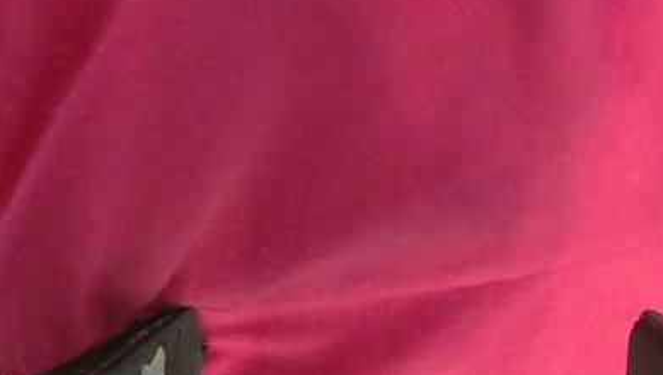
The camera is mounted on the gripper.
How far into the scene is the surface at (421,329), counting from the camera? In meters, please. 0.170
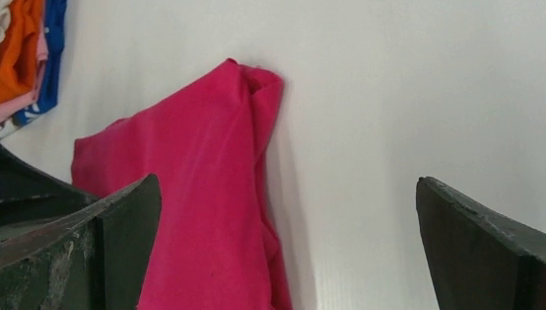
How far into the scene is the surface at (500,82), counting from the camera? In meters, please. 0.231
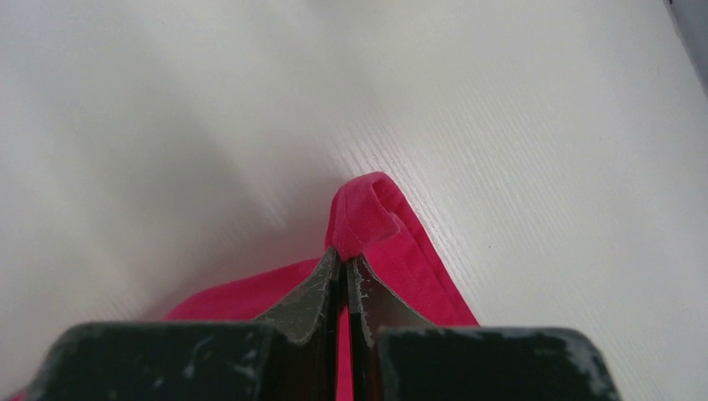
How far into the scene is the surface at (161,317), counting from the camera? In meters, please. 0.201
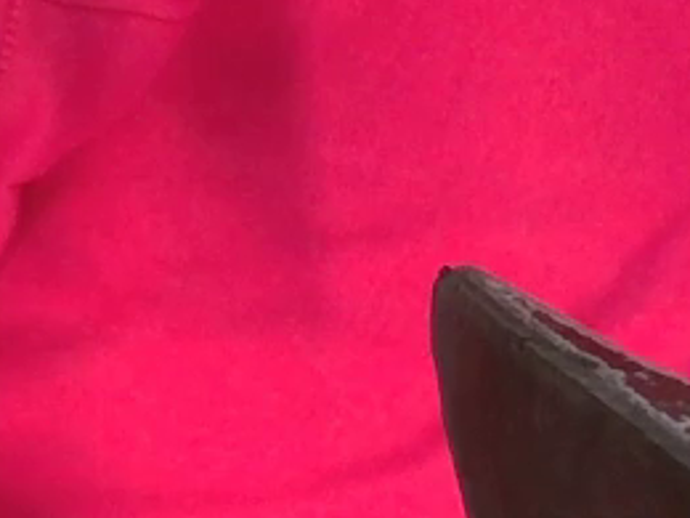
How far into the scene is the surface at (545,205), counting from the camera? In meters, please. 0.245
